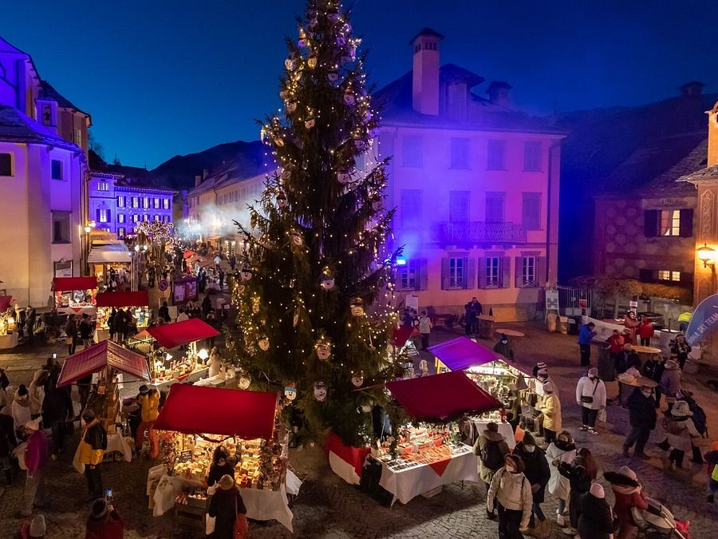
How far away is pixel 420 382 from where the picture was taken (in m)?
10.2

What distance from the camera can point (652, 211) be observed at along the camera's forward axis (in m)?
28.4

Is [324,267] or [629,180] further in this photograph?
[629,180]

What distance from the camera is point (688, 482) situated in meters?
11.0

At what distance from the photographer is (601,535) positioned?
7.36 m

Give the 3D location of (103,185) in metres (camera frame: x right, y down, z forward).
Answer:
(-34.50, -11.30, 70.00)

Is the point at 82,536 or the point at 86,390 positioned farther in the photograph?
the point at 86,390

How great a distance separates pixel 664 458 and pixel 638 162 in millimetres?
24249

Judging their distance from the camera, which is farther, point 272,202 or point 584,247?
point 584,247

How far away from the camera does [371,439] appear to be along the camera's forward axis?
10.7m

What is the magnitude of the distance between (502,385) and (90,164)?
217 ft

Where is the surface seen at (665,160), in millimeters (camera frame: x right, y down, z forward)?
(16520, -5910, 30005)

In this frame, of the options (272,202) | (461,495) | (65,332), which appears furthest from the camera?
(65,332)

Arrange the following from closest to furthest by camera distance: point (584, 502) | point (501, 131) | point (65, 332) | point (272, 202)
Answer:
point (584, 502), point (272, 202), point (65, 332), point (501, 131)

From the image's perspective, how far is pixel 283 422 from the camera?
36.2ft

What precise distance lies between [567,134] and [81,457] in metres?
29.6

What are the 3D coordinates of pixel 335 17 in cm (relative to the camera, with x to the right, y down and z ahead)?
(-49, -515, 1090)

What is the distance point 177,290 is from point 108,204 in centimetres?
5467

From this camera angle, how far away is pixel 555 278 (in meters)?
31.5

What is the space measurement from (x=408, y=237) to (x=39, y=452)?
70.8 ft

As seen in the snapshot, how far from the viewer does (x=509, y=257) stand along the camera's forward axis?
30438 mm

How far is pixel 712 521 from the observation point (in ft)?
31.4

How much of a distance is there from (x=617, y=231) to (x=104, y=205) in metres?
65.2
